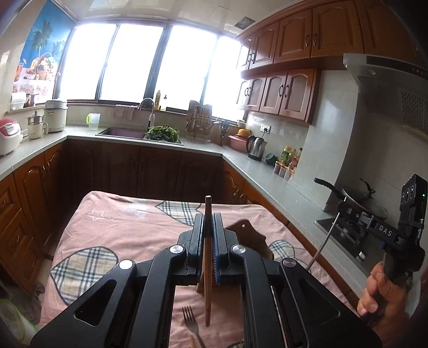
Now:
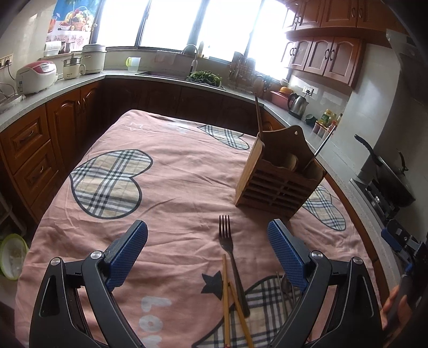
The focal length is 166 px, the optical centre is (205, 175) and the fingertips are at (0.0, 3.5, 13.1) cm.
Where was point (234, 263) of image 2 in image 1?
[200, 340]
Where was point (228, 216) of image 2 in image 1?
[189, 306]
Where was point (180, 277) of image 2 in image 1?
out of view
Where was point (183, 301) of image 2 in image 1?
out of view
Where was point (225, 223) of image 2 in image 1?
[188, 311]
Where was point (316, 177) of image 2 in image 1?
[268, 255]
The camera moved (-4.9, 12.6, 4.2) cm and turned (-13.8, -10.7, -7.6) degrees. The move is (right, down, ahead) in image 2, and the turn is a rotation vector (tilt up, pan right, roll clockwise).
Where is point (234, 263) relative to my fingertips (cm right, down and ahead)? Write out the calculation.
Match in image 1: (200, 340)
Lens distortion: too large to triangulate
Depth ≈ 22.8 cm
Right of the camera ≈ 4.4 cm
Down from the camera ≈ 13.7 cm
Offset = (right, down, depth) − fingertips = (4.4, 13.7, 22.8) − (0.0, 3.5, 13.1) = (4.4, 10.2, 9.7) cm
If I closed now, would that point be between the fingertips? no
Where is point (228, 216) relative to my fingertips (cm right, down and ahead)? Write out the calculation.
Match in image 1: (189, 306)
Lens distortion: too large to triangulate
Depth ≈ 28.9 cm
Right of the camera ≈ 4.0 cm
Down from the camera ≈ 7.3 cm
Offset = (right, down, depth) − fingertips = (4.0, 7.3, 28.9) − (0.0, 3.5, 13.1) = (4.0, 3.8, 15.8) cm
If I closed now, would that point be between the fingertips? no
